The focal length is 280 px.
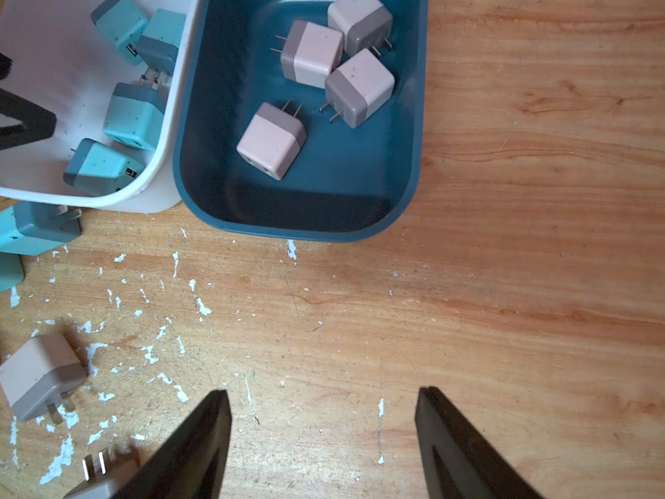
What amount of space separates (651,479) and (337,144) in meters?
0.32

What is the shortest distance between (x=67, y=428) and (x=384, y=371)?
263 millimetres

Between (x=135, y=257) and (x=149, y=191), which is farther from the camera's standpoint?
(x=135, y=257)

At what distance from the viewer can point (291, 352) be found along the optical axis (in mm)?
229

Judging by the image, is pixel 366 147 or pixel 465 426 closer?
pixel 465 426

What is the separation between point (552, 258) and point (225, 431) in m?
0.26

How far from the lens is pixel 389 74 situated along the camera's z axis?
9.06 inches

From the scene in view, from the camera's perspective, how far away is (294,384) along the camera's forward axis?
0.23m

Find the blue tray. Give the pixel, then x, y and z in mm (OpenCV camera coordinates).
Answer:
[320,203], at (-11, -38, 243)

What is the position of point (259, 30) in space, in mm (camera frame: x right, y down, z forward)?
(-71, -199, 269)

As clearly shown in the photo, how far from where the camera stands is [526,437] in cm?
21.4

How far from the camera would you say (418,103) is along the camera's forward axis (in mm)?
185

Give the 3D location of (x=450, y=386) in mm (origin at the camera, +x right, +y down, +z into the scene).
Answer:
(90, 97, 221)

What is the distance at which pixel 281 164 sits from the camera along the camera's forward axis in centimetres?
22.6

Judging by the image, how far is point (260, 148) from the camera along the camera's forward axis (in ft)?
0.74

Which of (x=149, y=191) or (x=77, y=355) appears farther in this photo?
(x=77, y=355)

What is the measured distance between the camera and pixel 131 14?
0.817 ft

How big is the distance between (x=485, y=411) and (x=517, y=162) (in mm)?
189
